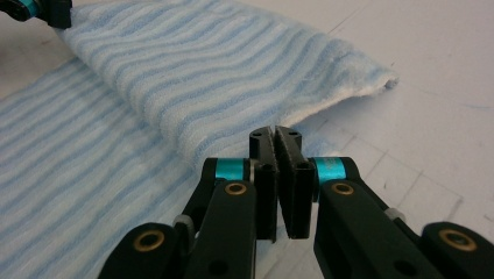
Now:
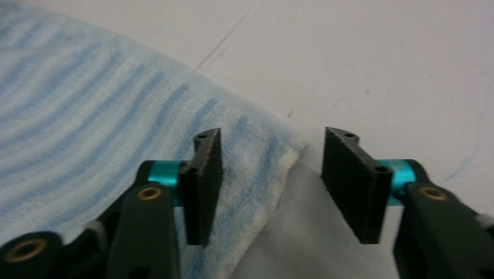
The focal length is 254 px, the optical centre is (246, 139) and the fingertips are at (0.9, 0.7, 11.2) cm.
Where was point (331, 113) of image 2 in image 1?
[421, 67]
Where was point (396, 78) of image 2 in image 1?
[472, 49]
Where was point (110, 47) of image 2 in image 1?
[267, 18]
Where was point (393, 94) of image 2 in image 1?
[468, 58]
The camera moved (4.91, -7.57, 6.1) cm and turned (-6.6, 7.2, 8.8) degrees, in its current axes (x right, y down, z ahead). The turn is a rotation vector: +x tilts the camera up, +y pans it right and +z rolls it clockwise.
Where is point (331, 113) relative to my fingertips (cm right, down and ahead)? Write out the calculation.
Match in image 1: (421, 67)
Lens distortion: small
Corrected for the turn = (421, 67) rotated by (6.6, -7.2, -8.8) degrees = (370, 18)
Shift in y = 18 - 113 = -95 px
Pixels from centre = 18 - 139 = -121 px
Depth = (focal length * move down - pixels from centre * move ahead) / shift = (254 * (-7.57) - (-121) * 6.1) / (-95) = (-1922.78 - (-738.1)) / (-95) = -1184.68 / (-95) = 12.5 cm
Right of the camera = (x - centre x) * depth / focal length = (331 - 246) * 12.5 / 254 = 4.2 cm
Down from the camera = (y - centre y) * depth / focal length = (113 - 139) * 12.5 / 254 = -1.3 cm
From the fingertips = (right, down, depth) - fingertips = (4.2, -1.3, 12.5) - (0.9, 0.7, 11.2) = (3.3, -2.0, 1.3) cm
Between the fingers? no
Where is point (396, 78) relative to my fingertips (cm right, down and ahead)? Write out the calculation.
Match in image 1: (472, 49)
Lens distortion: small
Corrected for the turn = (472, 49) rotated by (6.6, -7.2, -8.8) degrees = (413, -5)
Shift in y = -5 - 78 = -83 px
Pixels from centre = -5 - 139 = -144 px
Depth = (focal length * move down - pixels from centre * move ahead) / shift = (254 * (-7.57) - (-144) * 6.1) / (-83) = (-1922.78 - (-878.4)) / (-83) = -1044.38 / (-83) = 12.6 cm
Right of the camera = (x - centre x) * depth / focal length = (396 - 246) * 12.6 / 254 = 7.4 cm
Down from the camera = (y - centre y) * depth / focal length = (78 - 139) * 12.6 / 254 = -3.0 cm
From the fingertips = (right, down, depth) - fingertips = (7.4, -3.0, 12.6) - (0.9, 0.7, 11.2) = (6.5, -3.7, 1.4) cm
Between the fingers? no
